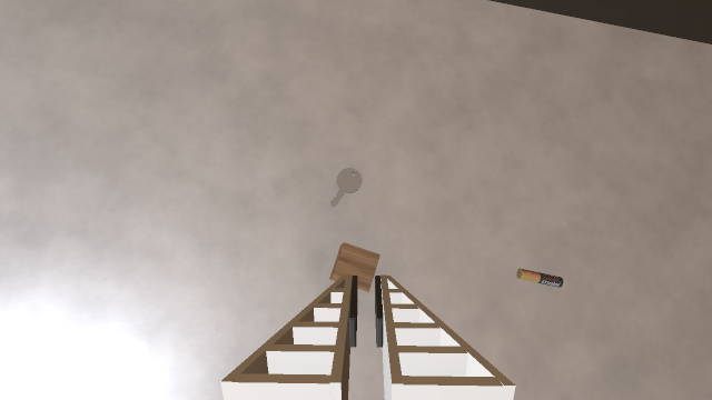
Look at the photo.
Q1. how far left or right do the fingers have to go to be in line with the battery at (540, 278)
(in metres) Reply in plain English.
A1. Laterally, the battery at (540, 278) lies away from the gripper tips by 0.17 metres right.

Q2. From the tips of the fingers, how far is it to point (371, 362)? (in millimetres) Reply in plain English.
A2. The straight-line distance between the gripper tips and point (371, 362) is 216 millimetres.

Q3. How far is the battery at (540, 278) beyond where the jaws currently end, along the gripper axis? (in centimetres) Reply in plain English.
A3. The fingertips would come level with the battery at (540, 278) after a forward move of 19 centimetres.

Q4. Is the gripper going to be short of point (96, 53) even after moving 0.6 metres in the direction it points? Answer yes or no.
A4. no

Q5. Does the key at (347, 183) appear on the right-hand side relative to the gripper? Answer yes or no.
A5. no

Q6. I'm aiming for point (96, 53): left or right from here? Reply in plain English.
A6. To center on point (96, 53), the arm must translate left.

